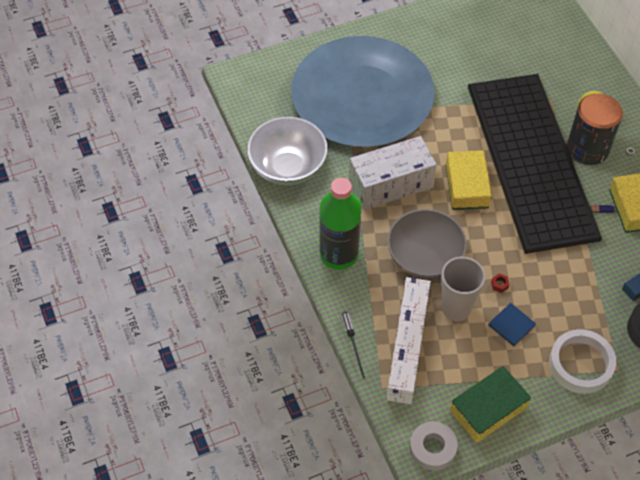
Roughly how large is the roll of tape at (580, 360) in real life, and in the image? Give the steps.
Real span: about 9.6 cm
Edge pixels: (552, 349), (612, 373)
Apparent span = sqrt((612 - 552)^2 + (373 - 349)^2) = 65 px
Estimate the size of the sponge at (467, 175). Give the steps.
Real span: about 10.2 cm
Edge pixels: (464, 151), (472, 208)
Apparent span = sqrt((472 - 464)^2 + (208 - 151)^2) = 58 px
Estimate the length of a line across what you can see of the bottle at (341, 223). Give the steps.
Real span: about 6.2 cm
Edge pixels: (320, 223), (360, 224)
Apparent span = sqrt((360 - 320)^2 + (224 - 223)^2) = 40 px
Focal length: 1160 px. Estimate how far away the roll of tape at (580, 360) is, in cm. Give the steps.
Distance = focal length * real span / apparent span = 1160 * 9.6 / 65 = 171.3 cm
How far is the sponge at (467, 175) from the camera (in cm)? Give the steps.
Distance = focal length * real span / apparent span = 1160 * 10.2 / 58 = 204.0 cm
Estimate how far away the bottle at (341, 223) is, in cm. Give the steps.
Distance = focal length * real span / apparent span = 1160 * 6.2 / 40 = 179.8 cm
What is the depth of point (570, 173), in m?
1.96
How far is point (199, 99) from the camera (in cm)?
298.3
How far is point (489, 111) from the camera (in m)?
2.03
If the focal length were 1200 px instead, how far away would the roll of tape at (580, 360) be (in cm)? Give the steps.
Distance = focal length * real span / apparent span = 1200 * 9.6 / 65 = 177.2 cm
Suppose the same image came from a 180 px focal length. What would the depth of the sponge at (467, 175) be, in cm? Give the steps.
Distance = focal length * real span / apparent span = 180 * 10.2 / 58 = 31.7 cm
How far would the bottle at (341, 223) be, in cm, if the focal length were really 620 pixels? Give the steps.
Distance = focal length * real span / apparent span = 620 * 6.2 / 40 = 96.1 cm
